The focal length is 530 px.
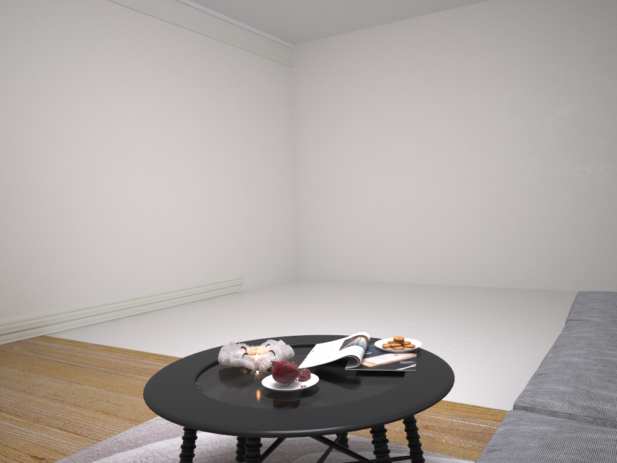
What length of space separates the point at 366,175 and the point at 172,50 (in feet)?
9.00

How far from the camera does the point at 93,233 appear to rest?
4.72 meters

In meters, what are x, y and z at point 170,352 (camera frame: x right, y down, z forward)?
(-1.10, 0.83, 3.70)

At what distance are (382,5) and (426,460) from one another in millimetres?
5258

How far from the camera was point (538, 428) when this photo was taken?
1199 millimetres

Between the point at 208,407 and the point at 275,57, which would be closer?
the point at 208,407

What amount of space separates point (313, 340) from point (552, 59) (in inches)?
192

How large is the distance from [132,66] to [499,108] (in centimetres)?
387

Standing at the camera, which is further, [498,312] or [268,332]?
[498,312]

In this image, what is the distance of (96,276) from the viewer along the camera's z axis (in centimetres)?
475

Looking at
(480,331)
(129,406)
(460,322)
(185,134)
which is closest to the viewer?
(129,406)

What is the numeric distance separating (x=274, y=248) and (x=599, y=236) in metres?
3.81

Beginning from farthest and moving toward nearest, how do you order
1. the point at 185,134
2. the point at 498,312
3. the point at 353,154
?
the point at 353,154 > the point at 185,134 > the point at 498,312

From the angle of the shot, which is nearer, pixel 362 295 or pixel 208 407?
pixel 208 407

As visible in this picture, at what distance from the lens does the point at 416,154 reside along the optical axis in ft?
21.3

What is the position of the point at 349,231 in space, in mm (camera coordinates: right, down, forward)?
(262, -4, 7026)

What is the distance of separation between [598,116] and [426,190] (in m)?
1.99

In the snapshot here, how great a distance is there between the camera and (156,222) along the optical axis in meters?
5.33

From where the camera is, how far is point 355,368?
1.67 m

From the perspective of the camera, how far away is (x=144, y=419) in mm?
2467

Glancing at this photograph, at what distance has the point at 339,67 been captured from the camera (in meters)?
6.97

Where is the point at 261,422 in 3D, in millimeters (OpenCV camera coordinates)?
(-163, 454, 1271)

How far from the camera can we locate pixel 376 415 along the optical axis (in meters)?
1.29
